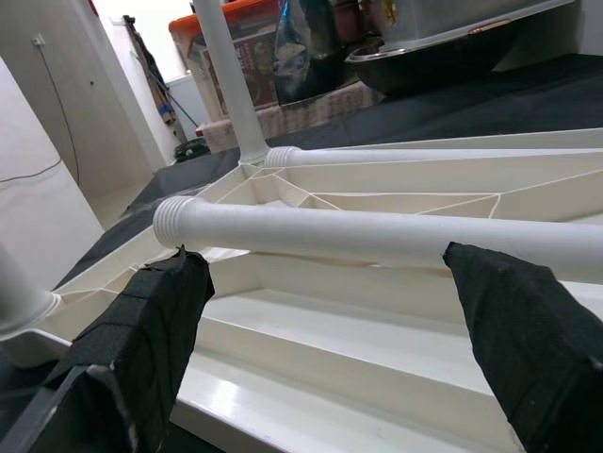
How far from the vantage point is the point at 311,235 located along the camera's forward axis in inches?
9.40

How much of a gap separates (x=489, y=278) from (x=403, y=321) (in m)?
0.156

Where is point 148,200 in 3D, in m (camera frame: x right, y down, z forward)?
(-0.260, -0.043, 0.640)

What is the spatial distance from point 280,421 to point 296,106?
0.970 metres

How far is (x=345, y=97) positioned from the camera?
1.059 meters

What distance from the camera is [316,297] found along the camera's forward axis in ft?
0.896

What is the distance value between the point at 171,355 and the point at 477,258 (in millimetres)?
71

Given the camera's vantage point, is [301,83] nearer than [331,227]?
No

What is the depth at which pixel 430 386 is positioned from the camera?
161 mm

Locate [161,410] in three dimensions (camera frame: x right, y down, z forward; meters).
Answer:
(-0.028, 0.036, 0.075)

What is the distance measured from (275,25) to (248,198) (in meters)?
0.753

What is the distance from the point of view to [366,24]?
1.074 meters

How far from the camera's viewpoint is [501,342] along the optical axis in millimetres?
78

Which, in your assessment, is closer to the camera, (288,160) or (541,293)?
(541,293)

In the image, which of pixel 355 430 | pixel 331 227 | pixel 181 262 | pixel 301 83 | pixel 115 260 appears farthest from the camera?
pixel 301 83

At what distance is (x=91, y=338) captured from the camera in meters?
0.063

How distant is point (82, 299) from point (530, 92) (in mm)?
662

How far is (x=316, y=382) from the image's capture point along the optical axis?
0.682 feet

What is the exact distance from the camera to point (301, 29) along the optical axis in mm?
1015

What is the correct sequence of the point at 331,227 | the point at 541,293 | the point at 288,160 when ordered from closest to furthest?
the point at 541,293
the point at 331,227
the point at 288,160

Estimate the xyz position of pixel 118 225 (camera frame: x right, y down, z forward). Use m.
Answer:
(-0.277, -0.002, 0.571)

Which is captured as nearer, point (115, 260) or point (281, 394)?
point (281, 394)

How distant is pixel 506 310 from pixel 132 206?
0.648 meters
